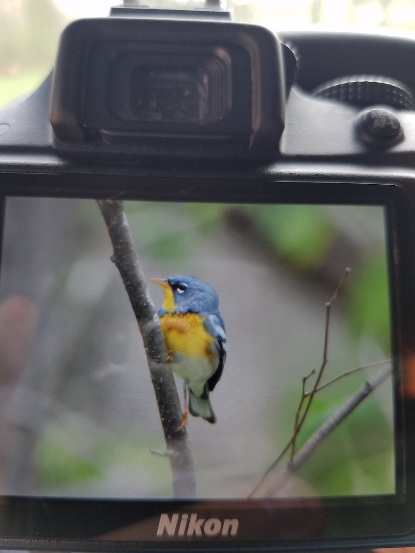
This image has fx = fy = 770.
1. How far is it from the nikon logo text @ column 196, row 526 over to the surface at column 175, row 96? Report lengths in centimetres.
About 6.8 centimetres.
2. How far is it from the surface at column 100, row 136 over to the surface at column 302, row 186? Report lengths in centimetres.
About 3.3 centimetres.
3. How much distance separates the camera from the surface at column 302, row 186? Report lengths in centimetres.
It's roughly 12.2 centimetres from the lens.
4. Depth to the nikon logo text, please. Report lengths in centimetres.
I'd estimate 11.9 centimetres.
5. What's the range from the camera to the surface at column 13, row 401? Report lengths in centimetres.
It's about 12.0 centimetres away.
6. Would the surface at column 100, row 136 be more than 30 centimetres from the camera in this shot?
No
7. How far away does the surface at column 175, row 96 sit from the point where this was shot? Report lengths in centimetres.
Looks like 12.2 centimetres.
